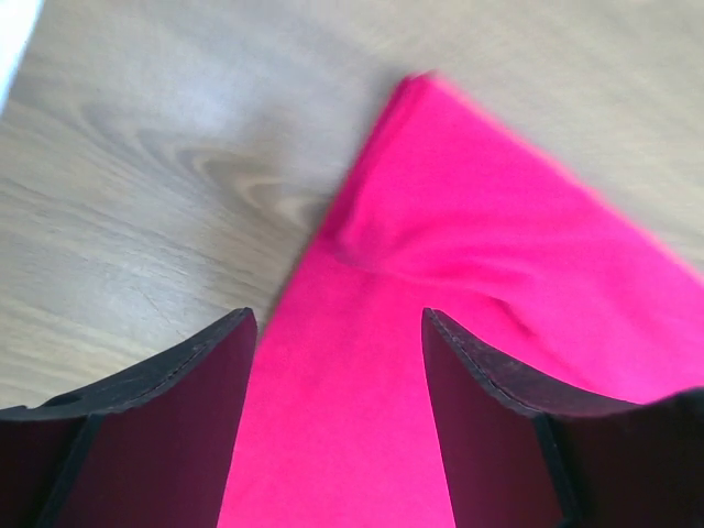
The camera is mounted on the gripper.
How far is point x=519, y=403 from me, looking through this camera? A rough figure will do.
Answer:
around 70 millimeters
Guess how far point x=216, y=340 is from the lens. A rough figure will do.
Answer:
around 112 millimeters
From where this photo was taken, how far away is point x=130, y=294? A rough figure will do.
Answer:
around 193 millimeters
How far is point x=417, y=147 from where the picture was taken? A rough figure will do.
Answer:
around 192 millimeters
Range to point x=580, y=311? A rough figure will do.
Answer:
around 244 millimeters
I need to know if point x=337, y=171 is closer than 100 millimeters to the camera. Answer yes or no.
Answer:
no
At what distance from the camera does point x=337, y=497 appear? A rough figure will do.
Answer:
around 244 millimeters
